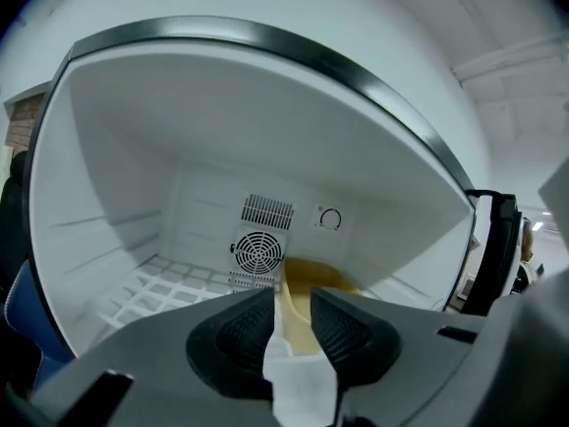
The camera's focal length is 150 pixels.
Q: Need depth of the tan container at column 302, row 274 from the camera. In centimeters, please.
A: About 27.9cm.
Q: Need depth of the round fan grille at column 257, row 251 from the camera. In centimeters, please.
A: About 25.7cm.
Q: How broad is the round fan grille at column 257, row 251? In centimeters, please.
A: About 8.3cm.
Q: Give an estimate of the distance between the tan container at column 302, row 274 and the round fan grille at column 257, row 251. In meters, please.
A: About 0.100m.
